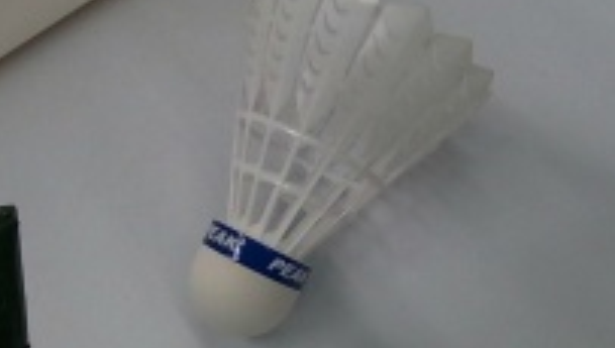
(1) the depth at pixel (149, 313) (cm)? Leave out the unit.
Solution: 16.8
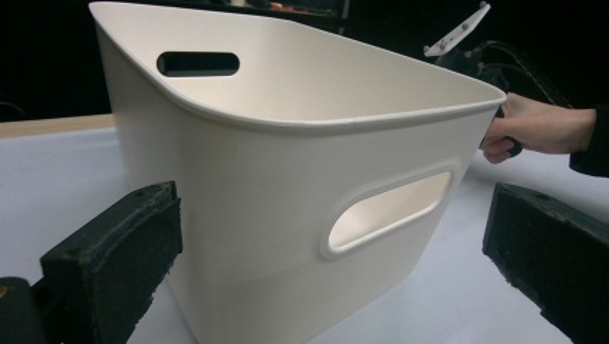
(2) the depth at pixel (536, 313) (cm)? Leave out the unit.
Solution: 23.2
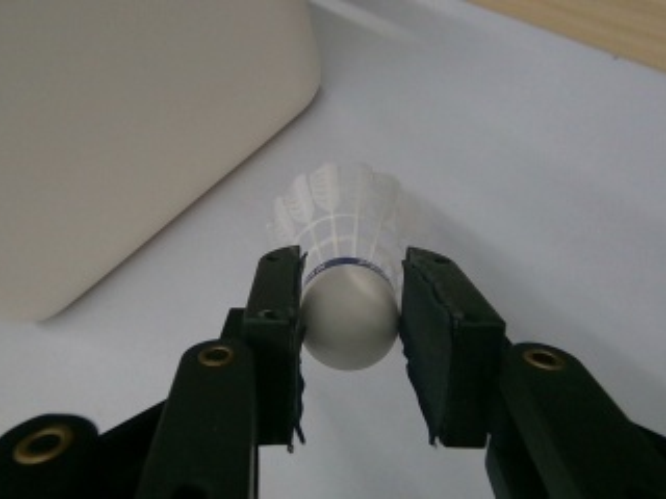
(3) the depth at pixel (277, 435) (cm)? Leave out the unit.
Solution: 7.4
